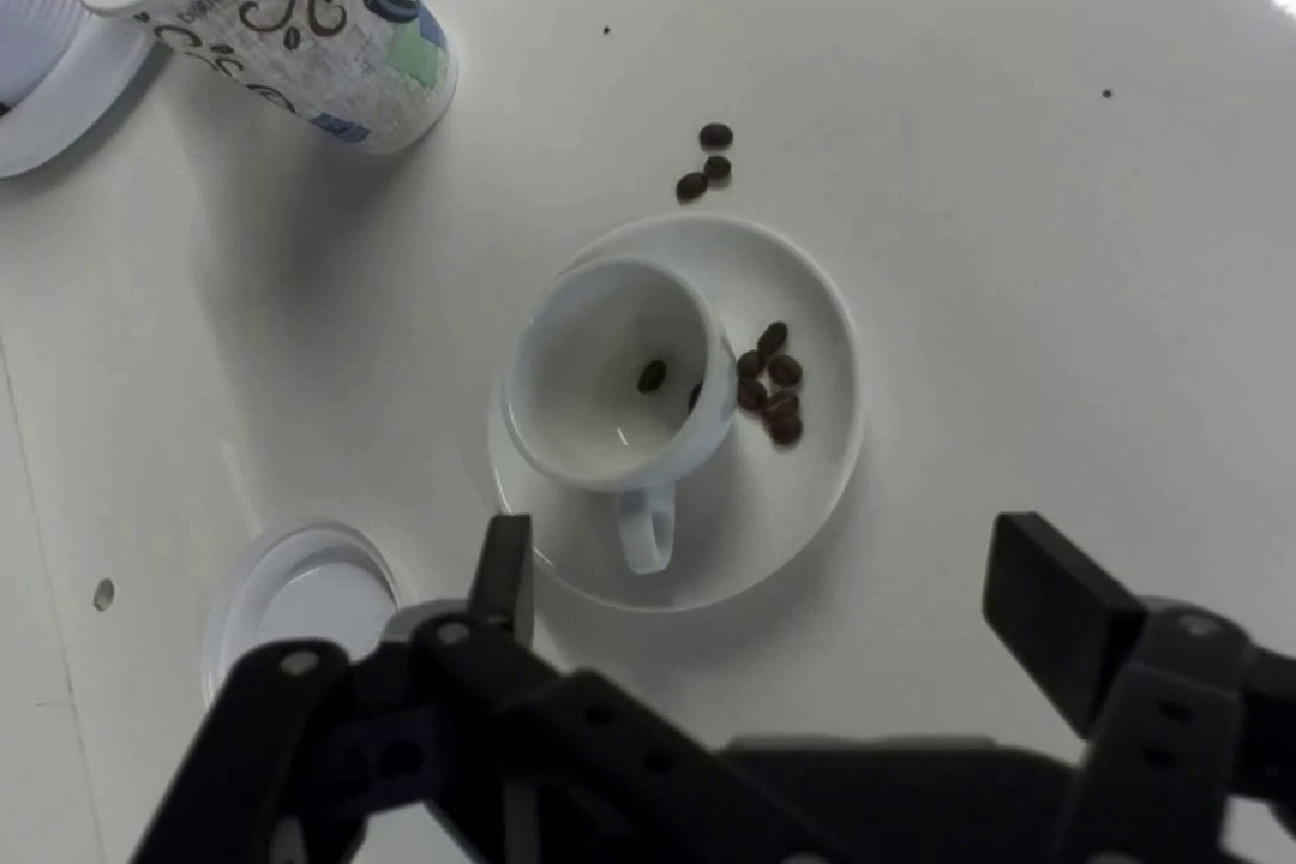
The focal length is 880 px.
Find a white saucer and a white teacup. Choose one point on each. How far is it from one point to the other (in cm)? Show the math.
White saucer: at (761, 496), depth ~ 25.3 cm
White teacup: at (617, 439), depth ~ 27.6 cm
Gap in the image plane ~ 4.4 cm
Depth gap = 27.6 - 25.3 = 2.3 cm
Distance = sqrt(gap in the image plane**2 + depth gap**2) = sqrt(4.4**2 + 2.3**2) = 5.0 cm
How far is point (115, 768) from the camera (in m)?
0.36
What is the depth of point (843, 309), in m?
0.24
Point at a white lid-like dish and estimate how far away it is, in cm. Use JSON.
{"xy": [312, 583], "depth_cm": 33.2}
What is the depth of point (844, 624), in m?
0.24
